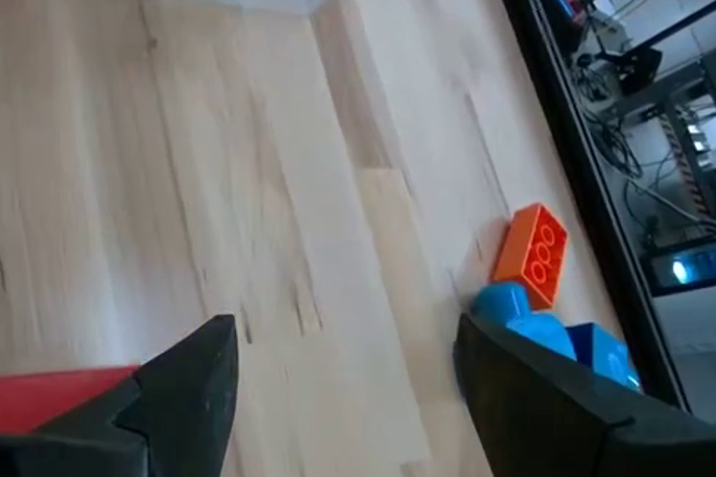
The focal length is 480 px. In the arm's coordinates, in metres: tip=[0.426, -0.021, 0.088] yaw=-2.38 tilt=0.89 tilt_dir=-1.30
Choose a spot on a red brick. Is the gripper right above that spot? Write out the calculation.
Red brick: at (55, 400)
Spot straight below the gripper: (207, 384)
Gap right in the picture: about -0.053 m
Gap up in the picture: about -0.012 m
Picture right, in the arm's axes = (cos(yaw), sin(yaw)) = (cos(-2.38), sin(-2.38)) = (-0.724, -0.690)
Picture up, in the arm's axes = (-sin(yaw), cos(yaw)) = (0.690, -0.724)
Move = gap right * picture right + gap up * picture up = -0.053 * (-0.724, -0.690) + (-0.012) * (0.690, -0.724) = (0.030, 0.045) m
New position = tip + move = (0.426, -0.021) + (0.030, 0.045) = (0.456, 0.024) m
Length of the move = sqrt(0.030^2 + 0.045^2) = 0.054 m
Lined up (within 0.02 m)? 0.054 >= 0.02, so no
